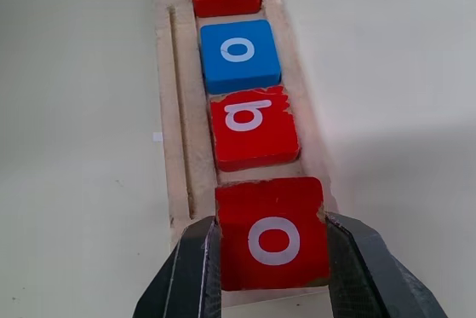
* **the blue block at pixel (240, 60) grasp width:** 31 mm
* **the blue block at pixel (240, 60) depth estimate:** 139 mm
